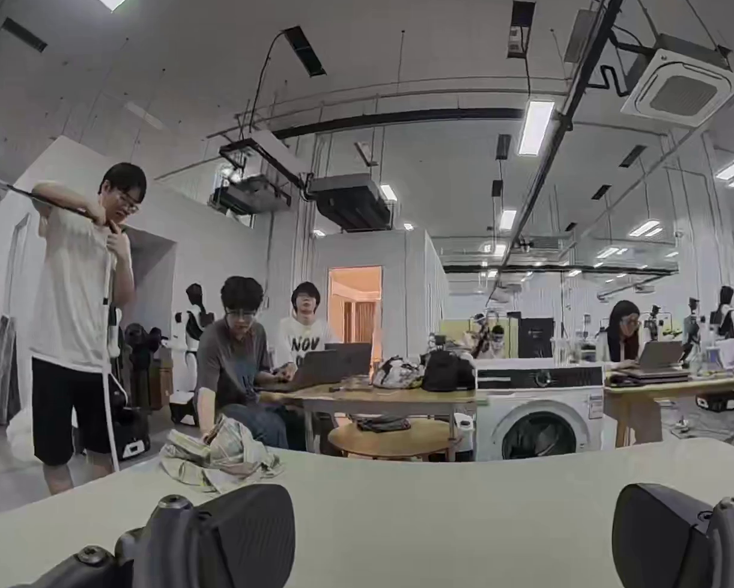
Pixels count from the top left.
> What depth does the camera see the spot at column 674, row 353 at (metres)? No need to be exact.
1.38
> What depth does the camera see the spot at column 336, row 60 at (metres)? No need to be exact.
4.74
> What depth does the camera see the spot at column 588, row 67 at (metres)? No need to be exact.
2.42
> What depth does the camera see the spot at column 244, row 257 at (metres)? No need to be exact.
6.13
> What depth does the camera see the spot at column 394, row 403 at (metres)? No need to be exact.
1.39
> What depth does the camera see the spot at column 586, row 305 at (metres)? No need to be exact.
6.88
